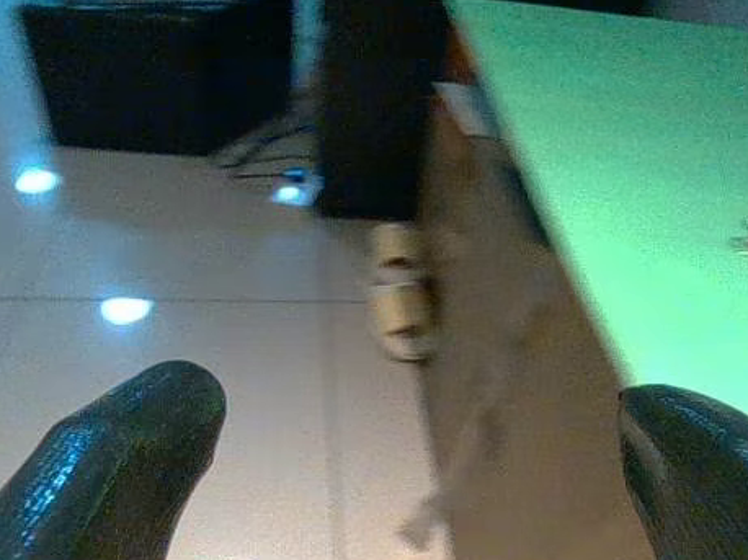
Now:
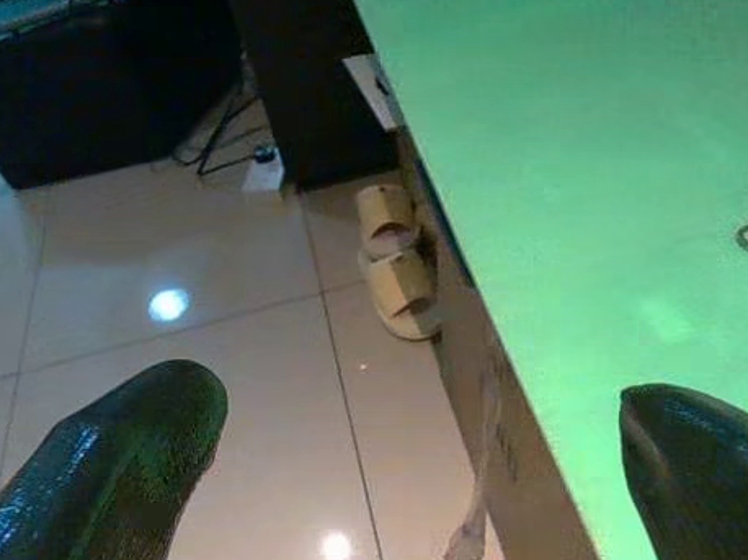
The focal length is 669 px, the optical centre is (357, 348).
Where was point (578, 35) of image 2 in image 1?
[631, 105]
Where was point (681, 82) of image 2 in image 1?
[702, 151]
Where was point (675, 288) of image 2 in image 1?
[691, 259]
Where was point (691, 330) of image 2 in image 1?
[701, 283]
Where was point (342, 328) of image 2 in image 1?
[335, 335]
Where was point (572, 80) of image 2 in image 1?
[626, 130]
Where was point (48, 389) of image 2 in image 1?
[47, 320]
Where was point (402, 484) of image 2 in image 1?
[366, 474]
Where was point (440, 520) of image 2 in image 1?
[395, 511]
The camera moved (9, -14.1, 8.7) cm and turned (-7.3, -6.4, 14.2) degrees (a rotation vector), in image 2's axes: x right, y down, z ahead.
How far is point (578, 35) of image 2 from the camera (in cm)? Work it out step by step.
Match in image 1: (631, 105)
Lens distortion: small
Corrected for the turn = (631, 105) rotated by (7.3, 6.4, -14.2) degrees = (655, -90)
Disparity in y = -90 − 35 = -125 px
Pixels from centre = -90 − 348 = -438 px
Depth = (focal length × move down − pixels from centre × move ahead) ÷ disparity = (669 × (-14.1) − (-438) × 8.7) ÷ (-125) = (-9432.9 − (-3810.6)) ÷ (-125) = -5622.3 ÷ (-125) = 45.0 cm
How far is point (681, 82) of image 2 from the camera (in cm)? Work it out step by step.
Match in image 1: (702, 151)
Lens distortion: small
Corrected for the turn = (702, 151) rotated by (7.3, 6.4, -14.2) degrees = (747, -62)
Disparity in y = -62 − 82 = -144 px
Pixels from centre = -62 − 348 = -410 px
Depth = (focal length × move down − pixels from centre × move ahead) ÷ disparity = (669 × (-14.1) − (-410) × 8.7) ÷ (-144) = (-9432.9 − (-3567)) ÷ (-144) = -5865.9 ÷ (-144) = 40.7 cm
